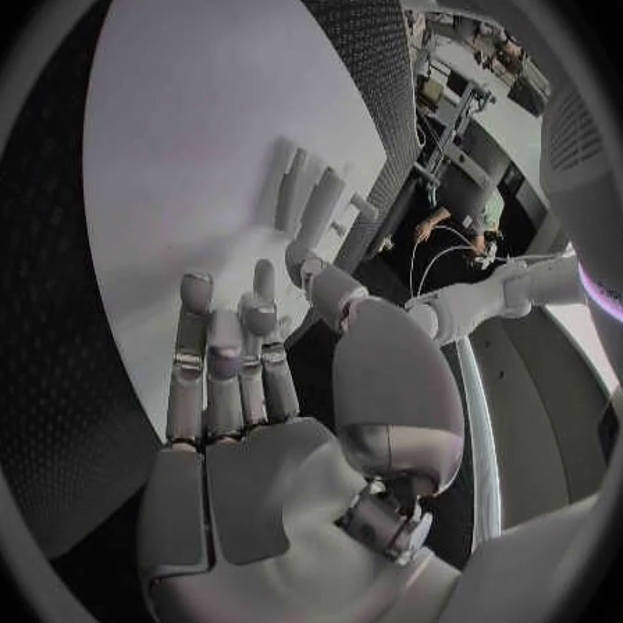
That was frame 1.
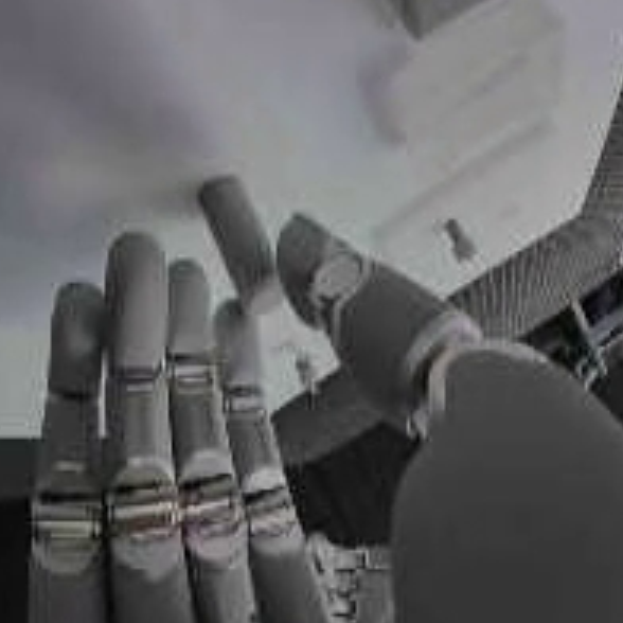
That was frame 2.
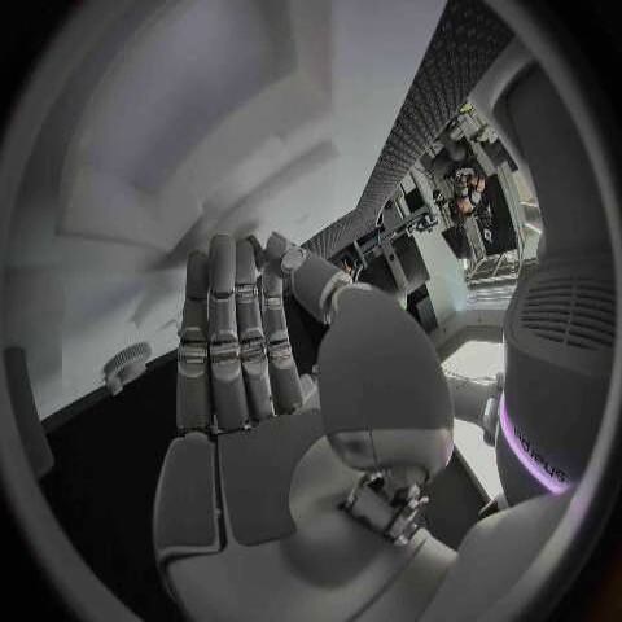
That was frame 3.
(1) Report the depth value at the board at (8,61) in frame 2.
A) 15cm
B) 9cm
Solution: B)
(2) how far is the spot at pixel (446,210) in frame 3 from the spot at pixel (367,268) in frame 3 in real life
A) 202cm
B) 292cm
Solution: A)
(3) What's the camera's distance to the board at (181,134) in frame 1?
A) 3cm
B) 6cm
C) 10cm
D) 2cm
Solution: B)
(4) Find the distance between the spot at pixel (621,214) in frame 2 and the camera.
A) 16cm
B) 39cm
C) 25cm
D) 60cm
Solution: B)
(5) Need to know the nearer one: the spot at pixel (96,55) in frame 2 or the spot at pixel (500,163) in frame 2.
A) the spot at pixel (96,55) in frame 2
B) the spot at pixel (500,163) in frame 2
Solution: A)
